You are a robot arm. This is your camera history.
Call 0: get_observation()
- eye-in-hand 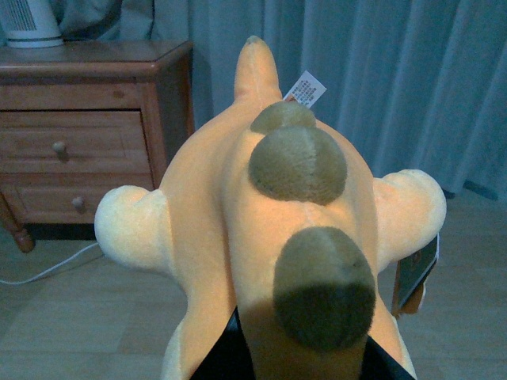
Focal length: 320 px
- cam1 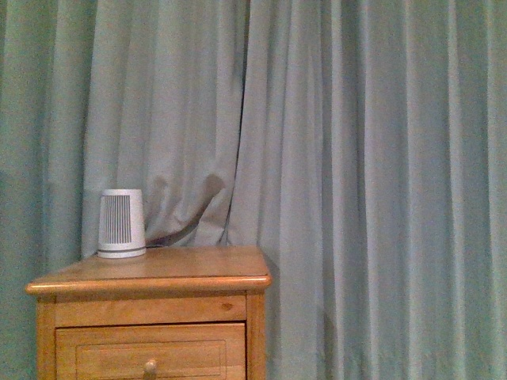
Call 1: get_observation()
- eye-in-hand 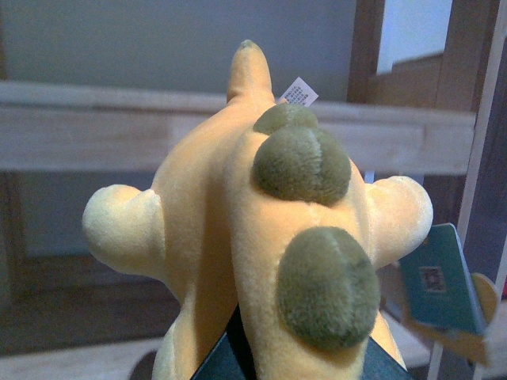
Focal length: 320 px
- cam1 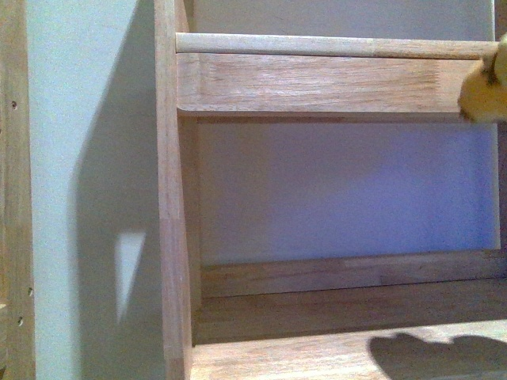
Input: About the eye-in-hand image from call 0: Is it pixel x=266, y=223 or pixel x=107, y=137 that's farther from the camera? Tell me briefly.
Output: Pixel x=107, y=137.
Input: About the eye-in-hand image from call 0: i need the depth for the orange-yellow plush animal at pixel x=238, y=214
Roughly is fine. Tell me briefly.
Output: Close to 7 centimeters.
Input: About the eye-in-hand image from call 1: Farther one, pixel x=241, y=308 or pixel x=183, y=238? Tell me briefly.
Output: The farther one is pixel x=183, y=238.
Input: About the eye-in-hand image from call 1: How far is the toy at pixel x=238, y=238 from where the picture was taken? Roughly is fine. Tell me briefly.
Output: It's roughly 7 centimeters from the lens.
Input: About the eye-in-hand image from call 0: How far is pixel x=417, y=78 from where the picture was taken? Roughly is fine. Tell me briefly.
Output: Pixel x=417, y=78 sits about 98 centimeters away.
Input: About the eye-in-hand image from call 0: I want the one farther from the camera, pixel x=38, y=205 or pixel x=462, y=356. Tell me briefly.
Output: The more distant is pixel x=38, y=205.
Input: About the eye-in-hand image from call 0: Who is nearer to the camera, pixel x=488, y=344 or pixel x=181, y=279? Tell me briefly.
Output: It looks like pixel x=181, y=279 is nearer.
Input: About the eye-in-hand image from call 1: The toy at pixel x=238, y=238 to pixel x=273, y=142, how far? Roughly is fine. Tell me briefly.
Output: About 2 centimeters.
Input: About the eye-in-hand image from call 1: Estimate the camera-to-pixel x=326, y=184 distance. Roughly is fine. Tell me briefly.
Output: 7 centimeters, roughly.
